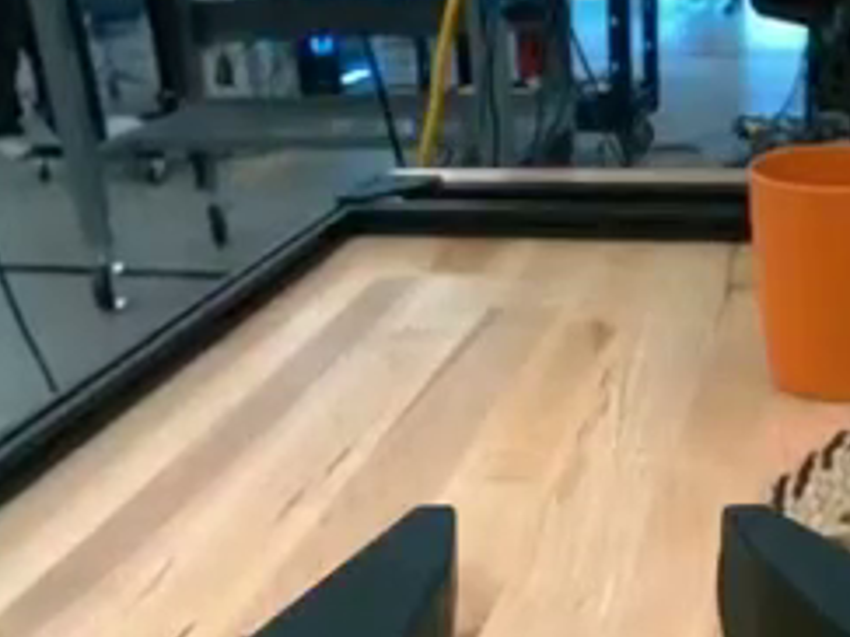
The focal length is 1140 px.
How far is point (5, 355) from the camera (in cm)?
294.0
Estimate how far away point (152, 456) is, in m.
0.504
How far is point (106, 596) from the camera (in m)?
0.407
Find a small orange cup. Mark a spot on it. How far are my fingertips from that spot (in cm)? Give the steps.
Where the fingertips would meet: at (599, 559), depth ≈ 11.0 cm
Small orange cup: at (841, 194), depth ≈ 45.0 cm
Forward = object depth - fingertip depth = 45.0 - 11.0 = 34.0 cm
Right of the fingertips ≈ 12.8 cm
Down from the fingertips ≈ -8.5 cm
Distance = √(forward² + right² + down²) = √(34.0² + 12.8² + (-8.5)²) = 37.3 cm
